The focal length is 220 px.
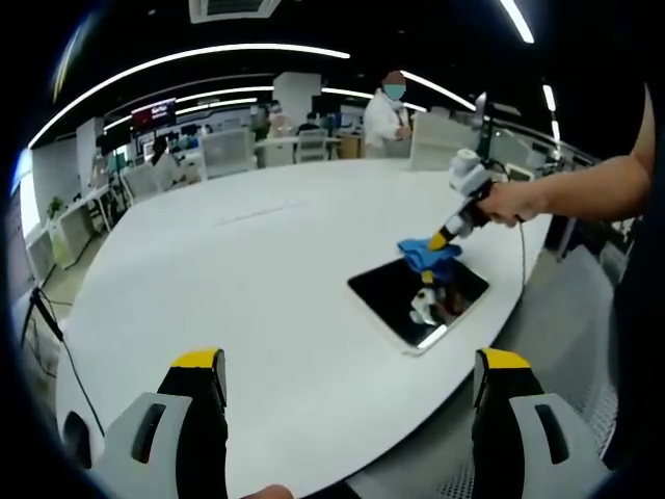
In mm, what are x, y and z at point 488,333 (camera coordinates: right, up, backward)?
(220, -121, -267)

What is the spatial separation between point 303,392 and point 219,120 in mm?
6159

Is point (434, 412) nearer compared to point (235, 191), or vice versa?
point (434, 412)

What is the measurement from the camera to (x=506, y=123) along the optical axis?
148.70 inches

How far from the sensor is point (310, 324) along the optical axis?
0.283 metres

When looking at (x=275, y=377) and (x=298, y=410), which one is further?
(x=275, y=377)

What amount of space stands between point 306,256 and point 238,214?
306 millimetres

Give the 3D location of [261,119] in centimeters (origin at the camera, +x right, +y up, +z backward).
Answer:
(-208.0, 337.4, -450.9)

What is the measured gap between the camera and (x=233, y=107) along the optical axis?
4.154 meters

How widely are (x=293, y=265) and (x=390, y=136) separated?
148.1 cm

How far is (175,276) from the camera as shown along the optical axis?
0.339 metres

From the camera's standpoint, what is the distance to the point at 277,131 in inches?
141.86

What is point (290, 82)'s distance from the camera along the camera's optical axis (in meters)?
4.097

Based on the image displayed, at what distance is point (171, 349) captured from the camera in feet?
0.697

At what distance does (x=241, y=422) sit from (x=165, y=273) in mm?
344

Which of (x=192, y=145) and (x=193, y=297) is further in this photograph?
(x=192, y=145)

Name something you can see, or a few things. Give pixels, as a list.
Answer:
- mirror (419,301)

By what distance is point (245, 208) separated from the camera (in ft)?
2.027
